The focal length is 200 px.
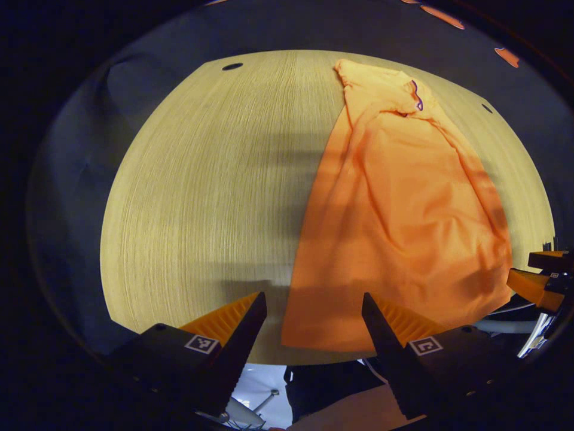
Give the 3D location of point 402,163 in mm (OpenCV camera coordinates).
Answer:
(144, -77, 204)

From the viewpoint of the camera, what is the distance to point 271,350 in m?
0.160

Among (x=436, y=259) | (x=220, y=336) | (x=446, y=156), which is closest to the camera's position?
(x=220, y=336)

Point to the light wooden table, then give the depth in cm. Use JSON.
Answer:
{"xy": [201, 197], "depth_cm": 21.8}

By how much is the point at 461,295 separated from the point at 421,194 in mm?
160

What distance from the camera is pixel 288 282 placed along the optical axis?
182mm

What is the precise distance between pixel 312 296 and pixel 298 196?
122 mm

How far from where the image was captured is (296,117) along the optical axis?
0.831 feet

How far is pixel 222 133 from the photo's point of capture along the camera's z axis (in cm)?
25.4

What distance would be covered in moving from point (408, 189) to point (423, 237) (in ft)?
0.221

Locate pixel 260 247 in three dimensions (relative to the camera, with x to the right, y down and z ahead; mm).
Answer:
(-28, 37, 195)

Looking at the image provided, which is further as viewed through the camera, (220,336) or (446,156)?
(446,156)

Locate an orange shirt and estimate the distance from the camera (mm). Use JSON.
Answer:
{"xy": [404, 215], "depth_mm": 184}

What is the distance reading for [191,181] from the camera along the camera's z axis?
22.7cm

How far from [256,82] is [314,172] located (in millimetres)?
297

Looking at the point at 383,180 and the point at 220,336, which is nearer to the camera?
the point at 220,336

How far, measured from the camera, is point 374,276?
0.170m

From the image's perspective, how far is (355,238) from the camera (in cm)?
18.5

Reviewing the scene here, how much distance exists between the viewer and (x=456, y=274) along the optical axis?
152 mm
